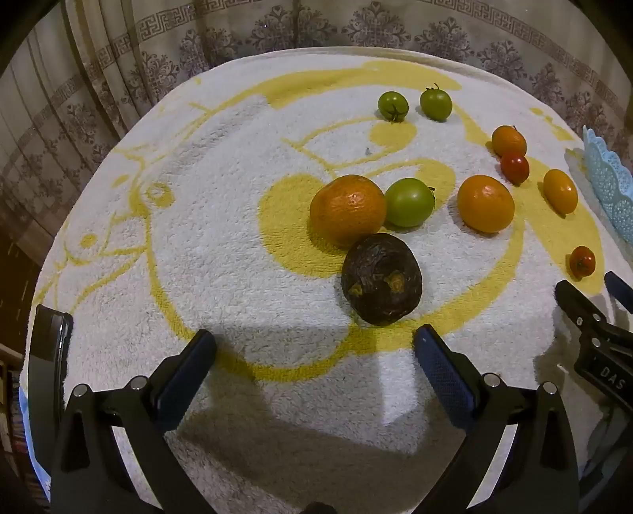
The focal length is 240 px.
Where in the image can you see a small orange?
(508, 140)

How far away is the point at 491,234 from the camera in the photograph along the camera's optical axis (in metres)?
0.131

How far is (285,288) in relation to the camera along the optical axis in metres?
0.122

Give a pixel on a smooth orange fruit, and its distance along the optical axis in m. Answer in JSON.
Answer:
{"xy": [486, 203], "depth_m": 0.115}

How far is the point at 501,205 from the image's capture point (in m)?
0.113

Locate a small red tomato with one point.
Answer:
[582, 261]

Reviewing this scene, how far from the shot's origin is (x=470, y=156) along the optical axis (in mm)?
169

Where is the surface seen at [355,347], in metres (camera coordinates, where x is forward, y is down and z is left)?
(0.107, 0.040, -0.019)

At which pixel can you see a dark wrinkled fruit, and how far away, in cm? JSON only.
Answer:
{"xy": [382, 279], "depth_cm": 9.8}

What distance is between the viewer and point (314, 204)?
0.397 feet

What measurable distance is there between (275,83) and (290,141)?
0.134m

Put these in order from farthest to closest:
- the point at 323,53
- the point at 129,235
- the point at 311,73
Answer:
1. the point at 323,53
2. the point at 311,73
3. the point at 129,235

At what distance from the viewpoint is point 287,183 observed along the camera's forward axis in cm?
15.6

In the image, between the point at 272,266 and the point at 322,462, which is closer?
the point at 322,462

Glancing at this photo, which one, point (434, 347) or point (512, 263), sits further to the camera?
point (512, 263)

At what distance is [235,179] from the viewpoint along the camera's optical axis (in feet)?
0.528

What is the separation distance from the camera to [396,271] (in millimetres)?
101

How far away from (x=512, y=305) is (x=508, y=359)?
0.033 metres

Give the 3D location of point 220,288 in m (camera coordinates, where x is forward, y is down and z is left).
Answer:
(0.123, 0.015, 0.051)

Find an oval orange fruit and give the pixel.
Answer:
(560,191)

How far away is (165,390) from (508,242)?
7.90 inches

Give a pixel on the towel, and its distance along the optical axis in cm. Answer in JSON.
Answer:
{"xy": [198, 245], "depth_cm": 13.6}

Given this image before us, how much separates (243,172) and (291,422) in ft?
0.523
